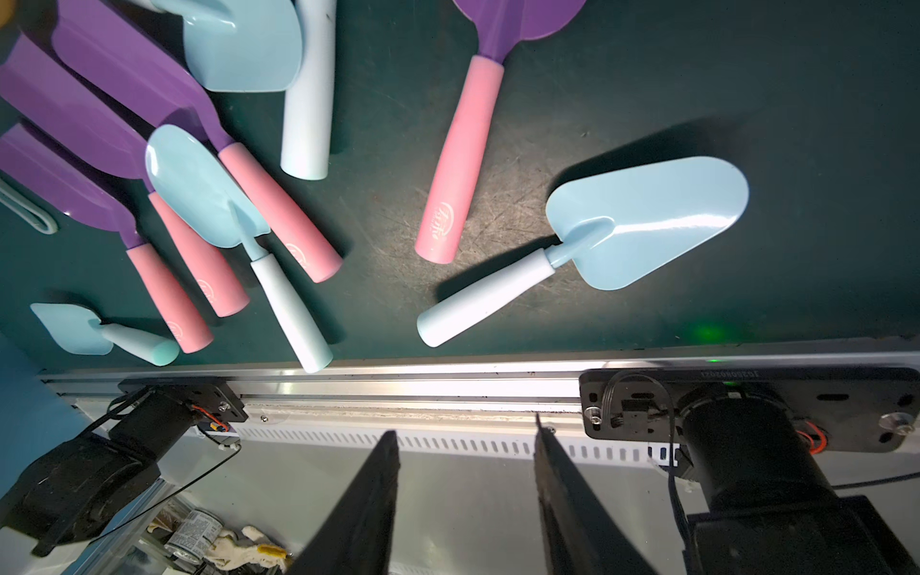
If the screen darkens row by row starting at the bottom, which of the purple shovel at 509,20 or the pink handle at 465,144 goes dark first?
the pink handle
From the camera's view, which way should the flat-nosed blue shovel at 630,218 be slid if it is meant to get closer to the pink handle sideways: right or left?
left
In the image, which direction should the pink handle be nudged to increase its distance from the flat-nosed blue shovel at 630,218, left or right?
left
